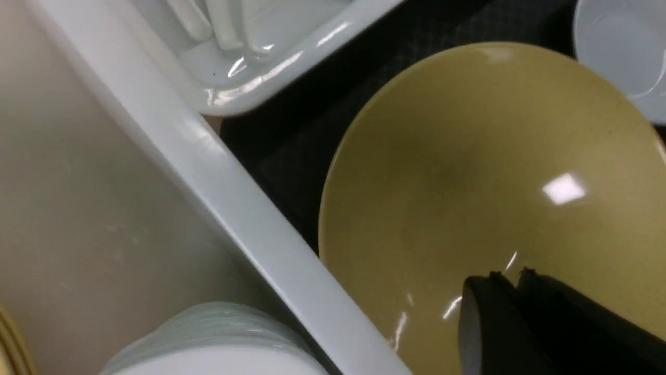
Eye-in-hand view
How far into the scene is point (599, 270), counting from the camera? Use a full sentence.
The camera is separated from point (599, 270) by 12.5 inches.
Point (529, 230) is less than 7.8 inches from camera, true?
No
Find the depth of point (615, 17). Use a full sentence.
Along the camera's viewing axis, point (615, 17) is 15.3 inches out.
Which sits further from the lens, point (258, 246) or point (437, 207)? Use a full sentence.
Of the two, point (437, 207) and point (258, 246), the farther is point (437, 207).
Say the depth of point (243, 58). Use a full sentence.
The image puts point (243, 58) at a depth of 13.0 inches.
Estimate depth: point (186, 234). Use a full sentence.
Point (186, 234) lies at roughly 12.4 inches from the camera.
